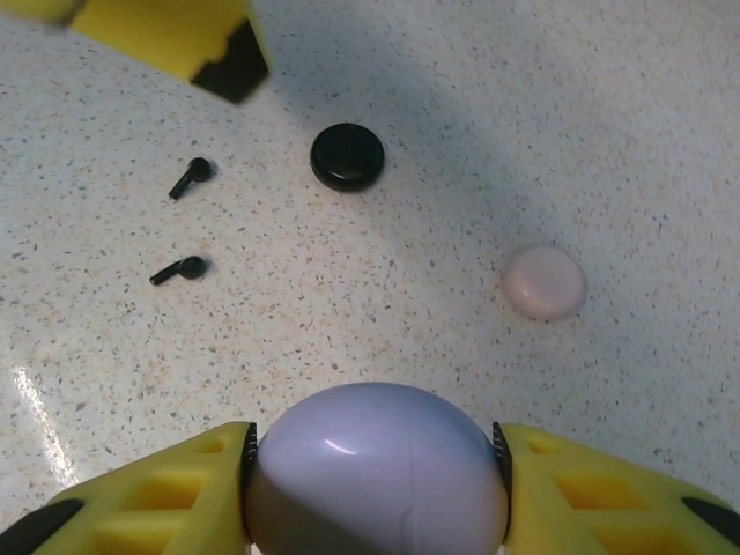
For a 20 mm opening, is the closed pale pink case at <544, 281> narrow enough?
No
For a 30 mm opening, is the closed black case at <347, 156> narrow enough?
No
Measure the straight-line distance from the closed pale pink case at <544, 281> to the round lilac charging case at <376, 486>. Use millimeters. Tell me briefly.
It's about 234 mm.
